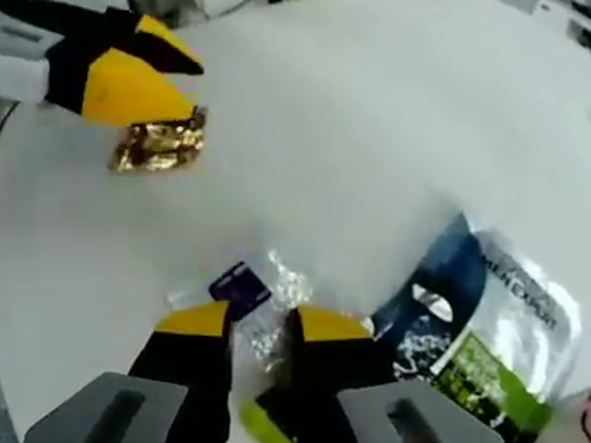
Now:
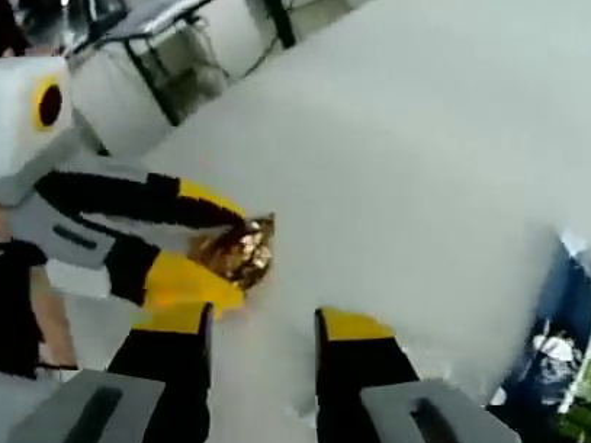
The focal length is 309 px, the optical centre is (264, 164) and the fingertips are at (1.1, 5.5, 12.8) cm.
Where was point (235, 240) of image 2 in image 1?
[171, 127]
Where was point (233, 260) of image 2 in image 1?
[167, 140]
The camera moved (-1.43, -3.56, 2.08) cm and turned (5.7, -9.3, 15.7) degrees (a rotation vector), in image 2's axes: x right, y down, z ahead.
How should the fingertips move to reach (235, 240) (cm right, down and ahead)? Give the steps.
Same point in image 1: (171, 127)
Lens distortion: small
Without the rotation = (171, 127) rotated by (-5.7, 9.3, -15.7) degrees = (221, 177)
Shift in y = 177 - 240 = -63 px
Pixels from centre = 177 - 164 = 13 px
Depth = (focal length × move down - pixels from centre × move ahead) / shift = (309 × (-3.56) - 13 × 2.08) / (-63) = (-1100.04 - 27.04) / (-63) = -1127.08 / (-63) = 17.9 cm
Right of the camera = (x - centre x) × depth / focal length = (235 - 264) × 17.9 / 309 = -1.7 cm
Down from the camera = (y - centre y) × depth / focal length = (240 - 164) × 17.9 / 309 = 4.4 cm
Offset = (right, down, depth) - fingertips = (-1.7, 4.4, 17.9) - (1.1, 5.5, 12.8) = (-2.8, -1.1, 5.1) cm
Between the fingers? no
